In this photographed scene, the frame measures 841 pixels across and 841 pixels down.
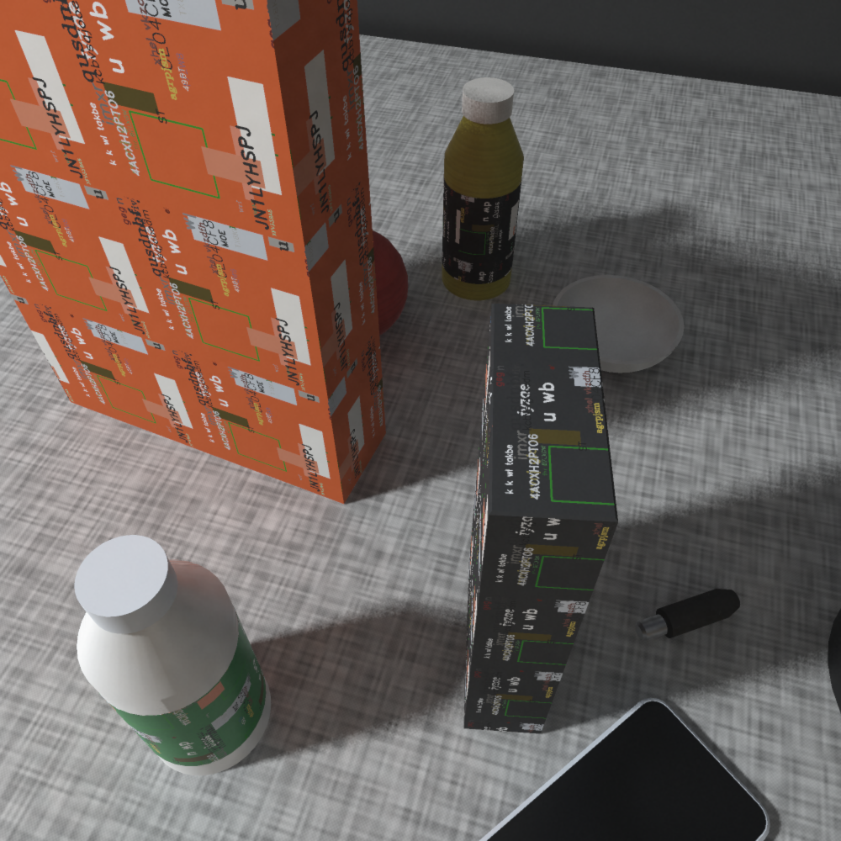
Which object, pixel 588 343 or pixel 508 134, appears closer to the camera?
pixel 588 343

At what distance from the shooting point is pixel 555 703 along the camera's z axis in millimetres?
352

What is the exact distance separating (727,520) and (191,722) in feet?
0.962

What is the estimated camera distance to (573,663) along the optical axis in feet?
1.196

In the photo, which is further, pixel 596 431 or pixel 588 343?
pixel 588 343

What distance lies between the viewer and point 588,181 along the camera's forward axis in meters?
0.626

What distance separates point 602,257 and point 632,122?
0.202 metres

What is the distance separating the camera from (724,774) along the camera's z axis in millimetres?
325

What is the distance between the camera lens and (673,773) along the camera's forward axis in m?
0.325

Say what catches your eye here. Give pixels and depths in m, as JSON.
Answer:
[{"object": "box", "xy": [535, 511], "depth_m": 0.205}]

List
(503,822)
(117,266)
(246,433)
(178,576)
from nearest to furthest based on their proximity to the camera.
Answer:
(178,576) → (503,822) → (117,266) → (246,433)

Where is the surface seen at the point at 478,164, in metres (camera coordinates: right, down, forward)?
(0.035, -0.154, 0.454)

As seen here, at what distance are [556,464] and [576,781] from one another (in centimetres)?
18.1

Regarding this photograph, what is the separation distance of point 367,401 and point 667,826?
0.240 m

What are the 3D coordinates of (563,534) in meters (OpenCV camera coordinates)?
(0.040, 0.032, 0.211)

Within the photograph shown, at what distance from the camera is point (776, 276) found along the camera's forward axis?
54.7cm

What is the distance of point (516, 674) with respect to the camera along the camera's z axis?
291mm

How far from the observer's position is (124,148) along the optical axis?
288 millimetres
